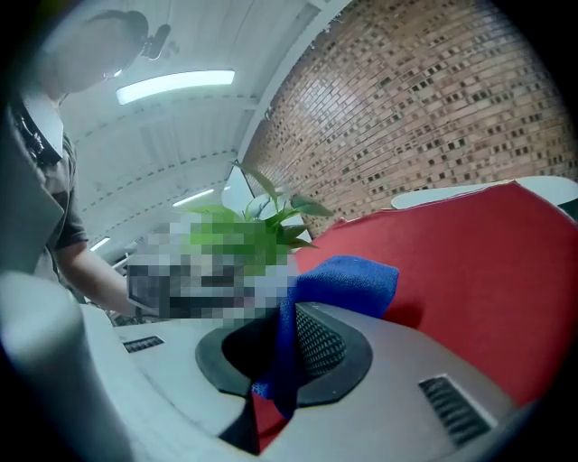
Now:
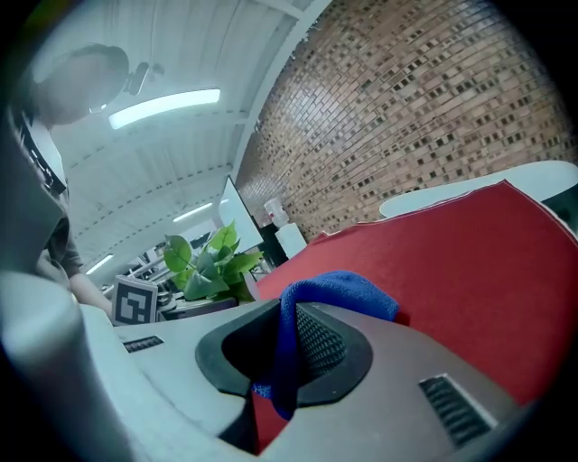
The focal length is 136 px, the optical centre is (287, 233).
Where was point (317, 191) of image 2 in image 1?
[325, 183]
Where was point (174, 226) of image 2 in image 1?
[173, 212]
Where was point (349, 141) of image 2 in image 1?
[363, 135]
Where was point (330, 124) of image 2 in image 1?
[346, 117]
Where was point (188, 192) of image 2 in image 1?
[190, 177]
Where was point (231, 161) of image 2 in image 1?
[236, 148]
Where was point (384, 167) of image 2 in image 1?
[395, 164]
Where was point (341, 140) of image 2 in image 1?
[355, 133]
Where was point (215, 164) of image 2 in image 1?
[220, 150]
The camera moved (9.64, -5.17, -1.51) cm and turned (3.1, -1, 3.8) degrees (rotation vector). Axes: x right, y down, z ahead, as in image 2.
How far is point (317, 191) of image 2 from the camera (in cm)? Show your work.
Match in image 1: (325, 183)
Lens distortion: small
Without the rotation = (325, 183) rotated by (-3.1, 1, -3.8) degrees = (324, 189)
Parallax in x = 324 - 317 = 7 px, too small to triangulate
Depth: about 183.0 cm
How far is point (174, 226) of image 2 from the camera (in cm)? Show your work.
Match in image 1: (173, 212)
Lens distortion: too large to triangulate
Depth: about 461.8 cm
